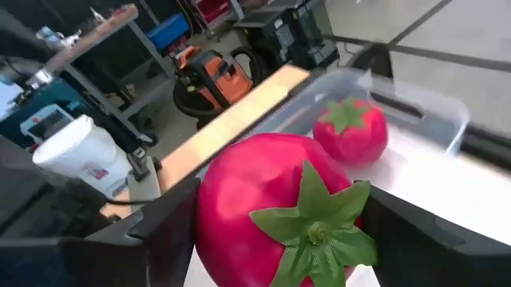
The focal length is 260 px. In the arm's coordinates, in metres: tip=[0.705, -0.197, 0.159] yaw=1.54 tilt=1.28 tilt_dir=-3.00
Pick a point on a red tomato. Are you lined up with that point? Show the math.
Red tomato: at (251, 182)
Spot straight below the gripper: (281, 188)
Error right in the picture ~ -0.001 m
Error up in the picture ~ -0.015 m, ignoring height (the point only appears above the landing spot because of the viewpoint)
Picture right, in the arm's axes = (cos(yaw), sin(yaw)) = (cos(1.54), sin(1.54)) = (0.031, 1.000)
Picture up, in the arm's axes = (-sin(yaw), cos(yaw)) = (-1.000, 0.031)
Move = error right * picture right + error up * picture up = -0.001 * (0.031, 1.000) + (-0.015) * (-1.000, 0.031) = (0.015, -0.001) m
Goal = tip + move = (0.705, -0.197) + (0.015, -0.001) = (0.720, -0.198) m
Distance to move = sqrt(0.015**2 + (-0.001)**2) = 0.015 m
Lined up (within 0.02 m)? 0.015 < 0.02, so yes
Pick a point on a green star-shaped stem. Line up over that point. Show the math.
Green star-shaped stem: at (343, 115)
Spot straight below the gripper: (281, 188)
Error right in the picture ~ 0.037 m
Error up in the picture ~ 0.129 m
Picture right, in the arm's axes = (cos(yaw), sin(yaw)) = (cos(1.54), sin(1.54)) = (0.031, 1.000)
Picture up, in the arm's axes = (-sin(yaw), cos(yaw)) = (-1.000, 0.031)
Move = error right * picture right + error up * picture up = 0.037 * (0.031, 1.000) + 0.129 * (-1.000, 0.031) = (-0.128, 0.041) m
Goal = tip + move = (0.705, -0.197) + (-0.128, 0.041) = (0.577, -0.156) m
Distance to move = sqrt((-0.128)**2 + 0.041**2) = 0.134 m
Already lined up (within 0.02 m)? 0.134 >= 0.02, so no
